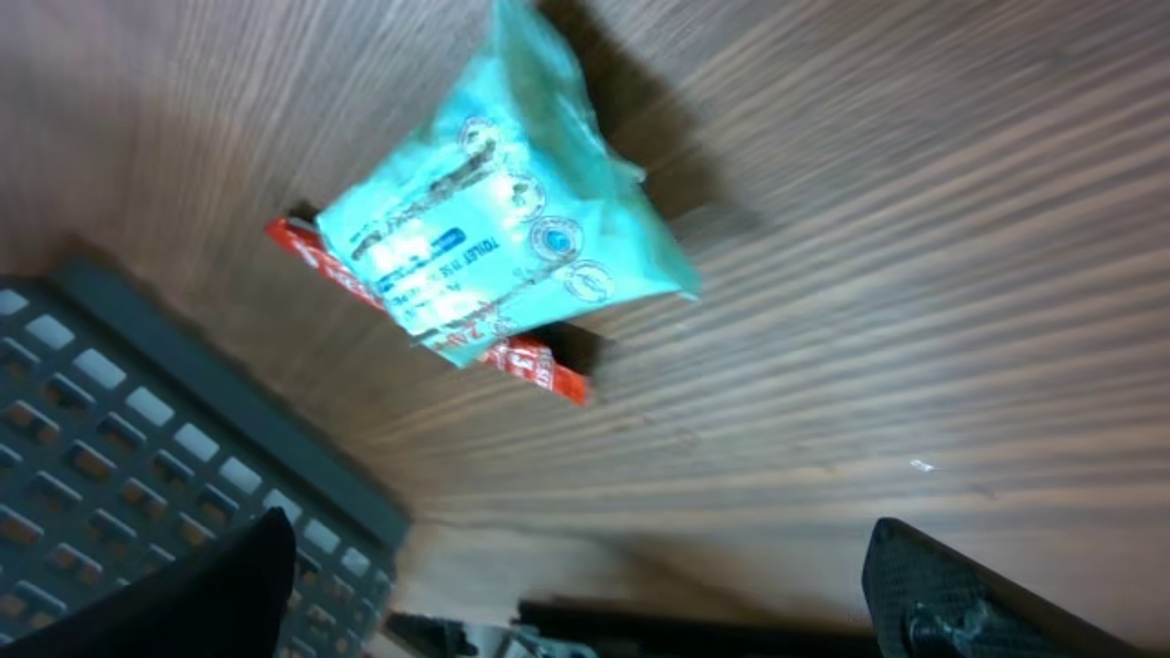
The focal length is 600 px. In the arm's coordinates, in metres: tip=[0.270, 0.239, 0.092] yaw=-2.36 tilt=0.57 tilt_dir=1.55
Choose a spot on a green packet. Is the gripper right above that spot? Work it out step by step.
Green packet: at (498, 231)
Going straight down, the gripper lands at: (741, 203)
Offset right in the picture ≈ -0.058 m
Offset up in the picture ≈ -0.007 m
Picture right, in the arm's axes = (cos(yaw), sin(yaw)) = (cos(-2.36), sin(-2.36)) = (-0.710, -0.704)
Picture up, in the arm's axes = (-sin(yaw), cos(yaw)) = (0.704, -0.710)
Move = offset right × picture right + offset up × picture up = -0.058 × (-0.710, -0.704) + (-0.007) × (0.704, -0.710) = (0.036, 0.046) m
Target = tip + move = (0.270, 0.239) + (0.036, 0.046) = (0.306, 0.285) m
Distance to move = √(0.036² + 0.046²) = 0.058 m
Lined up (within 0.02 m)? 0.058 ≥ 0.02, so no
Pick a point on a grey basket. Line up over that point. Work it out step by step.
Grey basket: at (152, 450)
Going straight down, the gripper lands at: (741, 203)
Offset right in the picture ≈ -0.314 m
Offset up in the picture ≈ -0.232 m
Picture right, in the arm's axes = (cos(yaw), sin(yaw)) = (cos(-2.36), sin(-2.36)) = (-0.710, -0.704)
Picture up, in the arm's axes = (-sin(yaw), cos(yaw)) = (0.704, -0.710)
Move = offset right × picture right + offset up × picture up = -0.314 × (-0.710, -0.704) + (-0.232) × (0.704, -0.710) = (0.060, 0.386) m
Target = tip + move = (0.270, 0.239) + (0.060, 0.386) = (0.330, 0.625) m
Distance to move = √(0.060² + 0.386²) = 0.391 m
Already lined up (within 0.02 m)? 0.391 ≥ 0.02, so no
